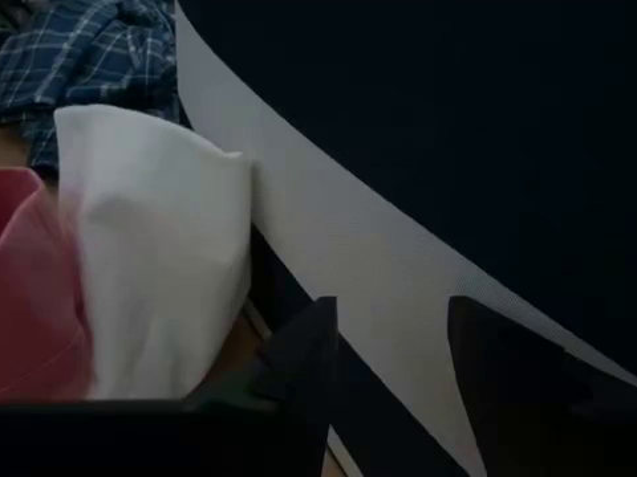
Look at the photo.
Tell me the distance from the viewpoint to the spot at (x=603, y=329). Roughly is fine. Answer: Looks like 8cm.
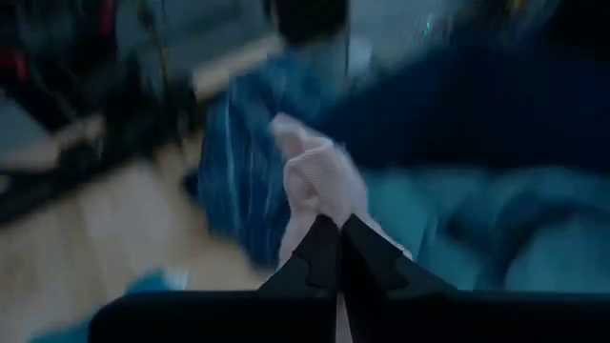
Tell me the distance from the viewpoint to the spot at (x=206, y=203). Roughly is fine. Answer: Looks like 48cm.
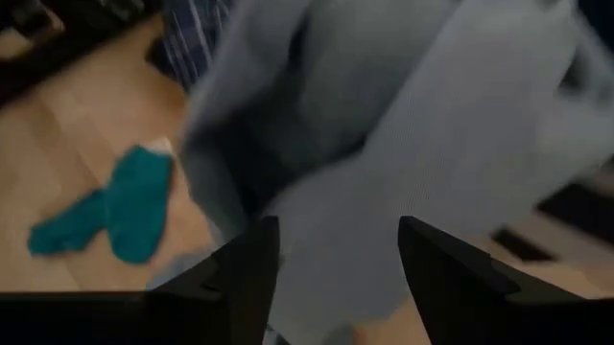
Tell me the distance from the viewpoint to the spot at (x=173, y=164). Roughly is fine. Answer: Looks like 45cm.
